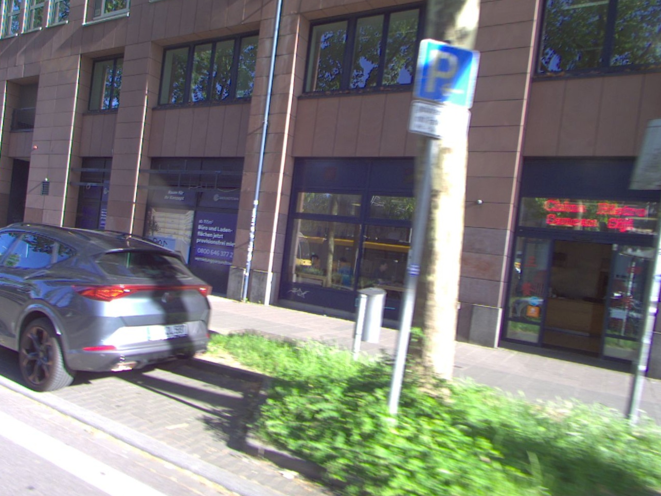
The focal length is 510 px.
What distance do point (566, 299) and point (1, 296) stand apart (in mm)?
17366

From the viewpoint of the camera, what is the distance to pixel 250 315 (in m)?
10.8

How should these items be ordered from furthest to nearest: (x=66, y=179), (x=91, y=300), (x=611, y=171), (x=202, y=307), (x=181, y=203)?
(x=66, y=179) > (x=181, y=203) > (x=611, y=171) > (x=202, y=307) > (x=91, y=300)

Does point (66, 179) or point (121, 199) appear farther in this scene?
point (66, 179)

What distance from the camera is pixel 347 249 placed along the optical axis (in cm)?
1806

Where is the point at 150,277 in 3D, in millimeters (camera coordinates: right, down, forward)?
(-1747, 274, 4761)

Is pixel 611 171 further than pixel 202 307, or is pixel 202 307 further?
pixel 611 171

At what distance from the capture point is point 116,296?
14.5 feet

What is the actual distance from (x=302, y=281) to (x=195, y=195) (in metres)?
4.57

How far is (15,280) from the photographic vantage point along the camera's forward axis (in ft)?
15.5

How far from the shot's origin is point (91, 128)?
17707 millimetres

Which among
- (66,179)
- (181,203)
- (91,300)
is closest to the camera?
(91,300)

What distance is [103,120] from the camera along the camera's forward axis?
17432 mm

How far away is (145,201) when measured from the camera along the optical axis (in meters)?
16.2

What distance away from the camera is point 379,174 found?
495 inches

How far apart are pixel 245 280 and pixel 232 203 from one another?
2.62m

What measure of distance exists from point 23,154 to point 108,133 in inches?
213

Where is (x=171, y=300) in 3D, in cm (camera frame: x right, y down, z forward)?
(-159, 50, 490)

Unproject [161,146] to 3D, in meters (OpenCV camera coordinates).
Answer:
(-5.40, -3.14, 15.87)

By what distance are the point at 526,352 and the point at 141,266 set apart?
317 inches

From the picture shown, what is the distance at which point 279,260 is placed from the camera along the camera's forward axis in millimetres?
13477

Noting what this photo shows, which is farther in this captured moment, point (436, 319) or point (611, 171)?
point (611, 171)

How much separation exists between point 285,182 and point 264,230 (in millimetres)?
1346
